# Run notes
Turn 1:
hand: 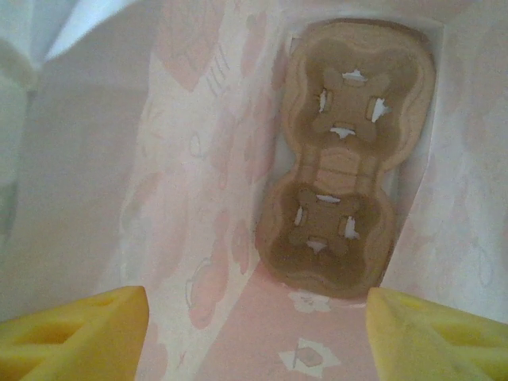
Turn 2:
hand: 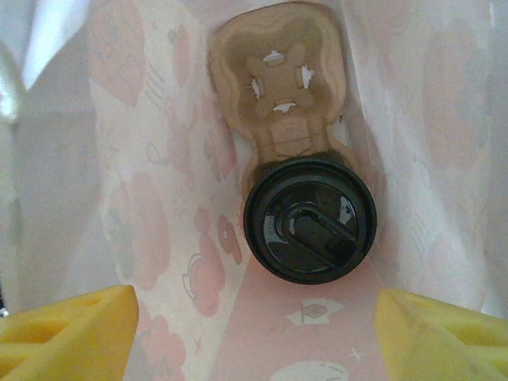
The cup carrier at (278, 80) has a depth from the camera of 300 mm.
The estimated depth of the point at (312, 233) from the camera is 197 mm.
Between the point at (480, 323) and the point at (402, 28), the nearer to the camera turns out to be the point at (480, 323).
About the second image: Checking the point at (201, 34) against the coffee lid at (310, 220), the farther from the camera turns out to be the point at (201, 34).
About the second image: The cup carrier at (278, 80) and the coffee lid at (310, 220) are 163 mm apart.
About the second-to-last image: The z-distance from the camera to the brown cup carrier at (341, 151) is 250 mm.
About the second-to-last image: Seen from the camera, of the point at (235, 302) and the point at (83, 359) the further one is the point at (235, 302).
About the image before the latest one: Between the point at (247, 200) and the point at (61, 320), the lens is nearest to the point at (61, 320).
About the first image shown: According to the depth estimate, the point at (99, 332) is 67 mm from the camera.
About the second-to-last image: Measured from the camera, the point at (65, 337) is 73 mm away.
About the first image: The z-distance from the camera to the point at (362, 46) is 234 mm.
